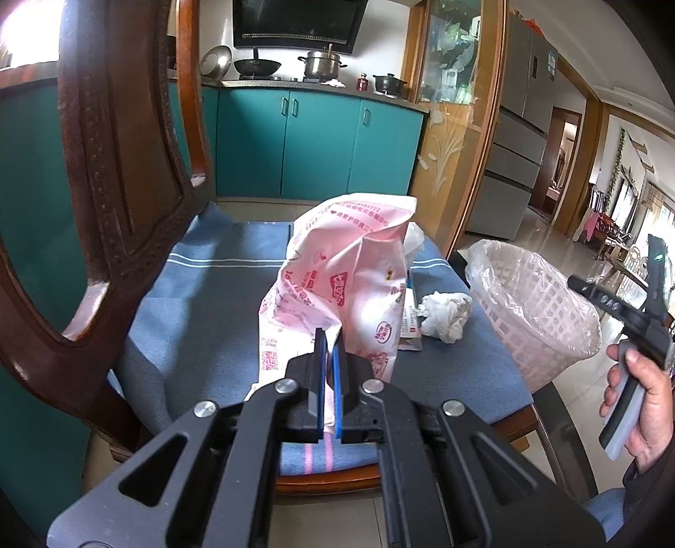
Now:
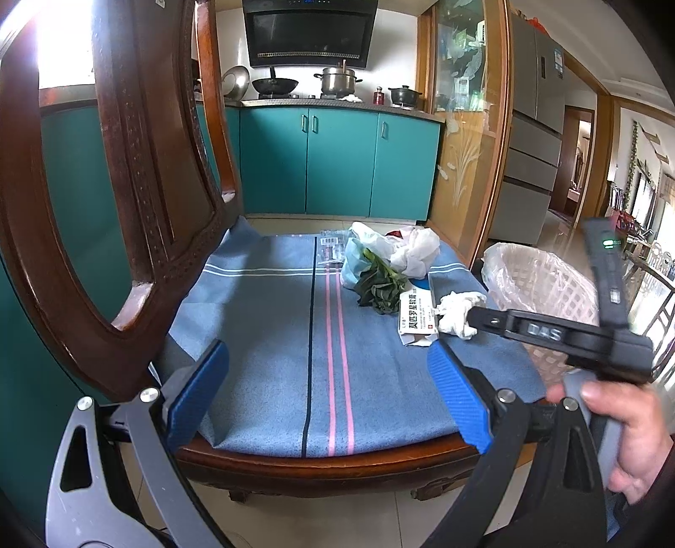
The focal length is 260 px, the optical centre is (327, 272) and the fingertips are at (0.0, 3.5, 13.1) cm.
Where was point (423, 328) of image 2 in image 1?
[405, 331]
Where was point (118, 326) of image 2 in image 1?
[70, 334]
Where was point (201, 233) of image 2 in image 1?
[165, 220]
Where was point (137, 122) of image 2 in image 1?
[97, 98]
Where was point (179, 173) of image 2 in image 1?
[143, 154]
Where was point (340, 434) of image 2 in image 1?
[317, 451]
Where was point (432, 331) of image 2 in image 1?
[414, 334]
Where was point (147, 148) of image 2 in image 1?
[107, 128]
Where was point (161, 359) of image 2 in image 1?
[121, 366]
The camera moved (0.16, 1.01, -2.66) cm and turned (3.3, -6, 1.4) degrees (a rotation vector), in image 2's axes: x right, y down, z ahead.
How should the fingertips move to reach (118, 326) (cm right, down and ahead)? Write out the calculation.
In image 1: (70, 334)
Lens distortion: too large to triangulate
Depth ≈ 14.1 cm
Right of the camera ≈ -15.3 cm
Down from the camera ≈ 4.0 cm
Offset = (right, down, depth) − fingertips = (-15.3, 4.0, 14.1) − (0.0, 3.5, 13.1) = (-15.3, 0.5, 1.0) cm
Between the fingers? no
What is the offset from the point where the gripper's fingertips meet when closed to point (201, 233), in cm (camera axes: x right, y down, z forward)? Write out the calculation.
In image 1: (165, 220)
Lens distortion: too large to triangulate
Depth ≈ 28.2 cm
Right of the camera ≈ -15.1 cm
Down from the camera ≈ -4.6 cm
Offset = (right, down, depth) − fingertips = (-15.1, -4.6, 28.2) − (0.0, 3.5, 13.1) = (-15.1, -8.1, 15.1) cm
Between the fingers? no
